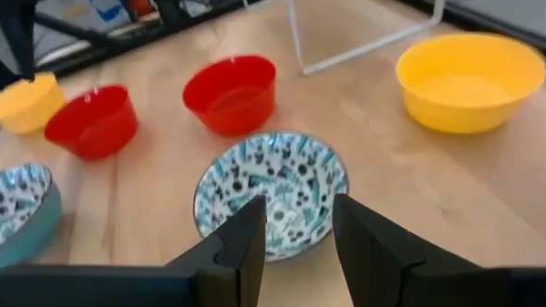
The depth at pixel <535, 141> is twenty-six centimetres.
Looking at pixel <451, 57> and pixel <497, 122>, the one further back is pixel <451, 57>.
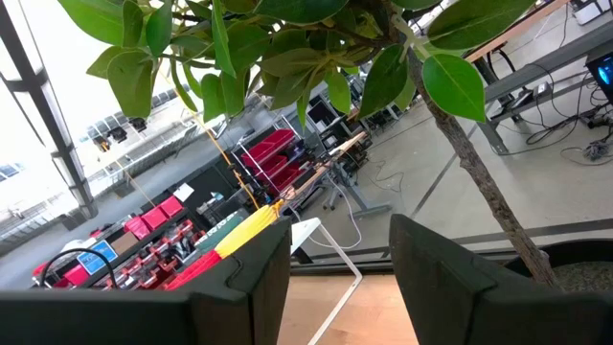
The depth at pixel <277, 136> is four hundred sixty-seven centimetres.
Looking at pixel <556, 147> and pixel <261, 259>, the one further back is pixel <556, 147>.
